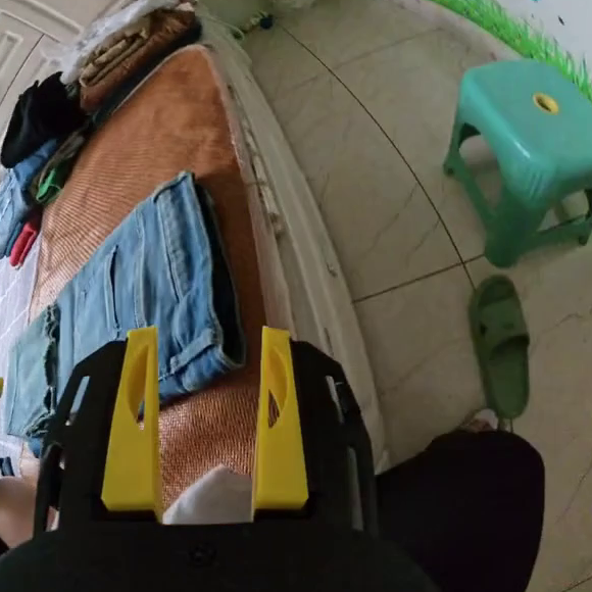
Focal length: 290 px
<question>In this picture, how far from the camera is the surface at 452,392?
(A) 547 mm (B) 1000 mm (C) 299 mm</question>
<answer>A</answer>
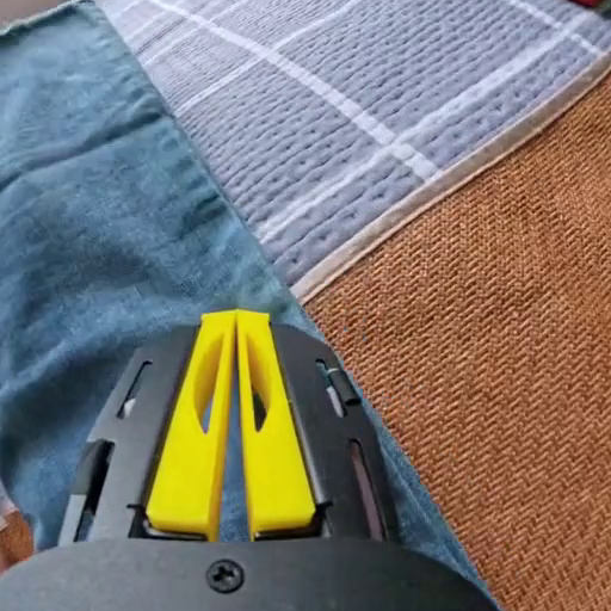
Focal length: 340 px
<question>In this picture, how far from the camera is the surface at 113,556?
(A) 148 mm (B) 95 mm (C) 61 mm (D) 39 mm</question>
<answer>D</answer>
